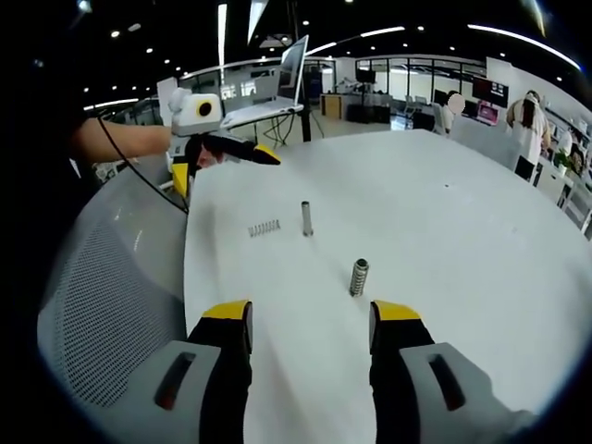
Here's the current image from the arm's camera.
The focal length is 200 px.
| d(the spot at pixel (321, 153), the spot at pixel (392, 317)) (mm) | 584 |
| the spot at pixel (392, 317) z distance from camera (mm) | 78 |
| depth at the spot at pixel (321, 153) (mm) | 603 |
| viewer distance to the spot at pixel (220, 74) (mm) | 4005 |
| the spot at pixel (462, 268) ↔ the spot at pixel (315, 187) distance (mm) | 328 |
